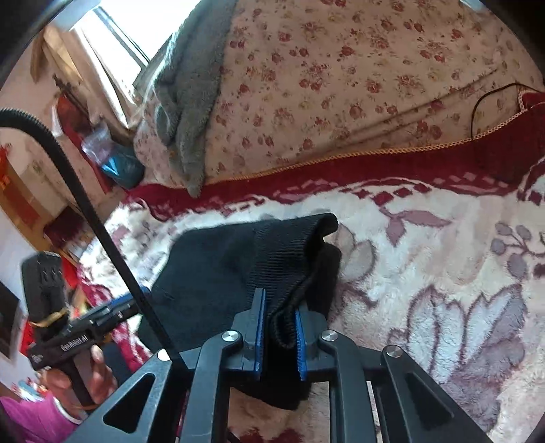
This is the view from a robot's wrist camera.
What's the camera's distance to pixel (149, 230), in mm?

624 mm

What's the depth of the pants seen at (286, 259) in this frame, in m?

0.122 m

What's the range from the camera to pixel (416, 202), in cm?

20.7 cm

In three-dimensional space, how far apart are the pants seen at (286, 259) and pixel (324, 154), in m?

0.317 m

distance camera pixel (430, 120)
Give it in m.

0.247 m

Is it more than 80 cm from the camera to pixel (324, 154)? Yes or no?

No

